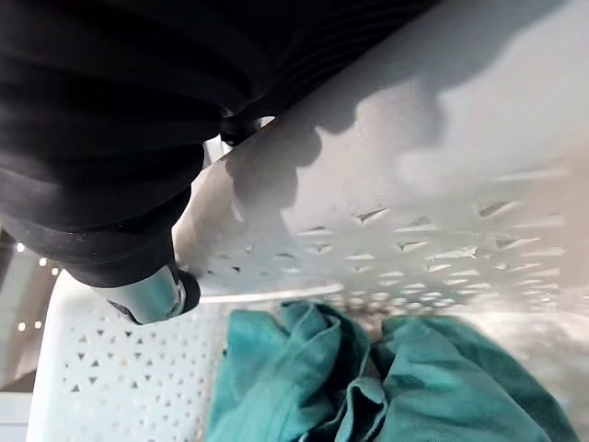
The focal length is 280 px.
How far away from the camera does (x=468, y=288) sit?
0.125 meters

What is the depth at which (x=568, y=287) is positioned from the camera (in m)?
0.111

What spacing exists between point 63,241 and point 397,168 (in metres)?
0.075

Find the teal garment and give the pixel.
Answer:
(368, 378)

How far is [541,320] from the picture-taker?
16.8cm

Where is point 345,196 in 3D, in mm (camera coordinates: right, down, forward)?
(15, -9, 71)

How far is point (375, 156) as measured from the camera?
61 millimetres

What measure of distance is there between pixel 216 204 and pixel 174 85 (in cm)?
4.7

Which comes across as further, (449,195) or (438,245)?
(438,245)

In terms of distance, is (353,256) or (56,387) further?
(56,387)

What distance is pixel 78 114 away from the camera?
40 millimetres

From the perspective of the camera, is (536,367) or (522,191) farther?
(536,367)

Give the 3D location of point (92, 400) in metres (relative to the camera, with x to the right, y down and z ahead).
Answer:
(-0.113, 0.098, 0.161)

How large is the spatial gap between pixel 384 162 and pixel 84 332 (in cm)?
17.5

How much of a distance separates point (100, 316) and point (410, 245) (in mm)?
164

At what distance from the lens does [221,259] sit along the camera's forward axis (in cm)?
10.7

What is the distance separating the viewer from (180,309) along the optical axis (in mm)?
115

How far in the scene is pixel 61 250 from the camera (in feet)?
0.207
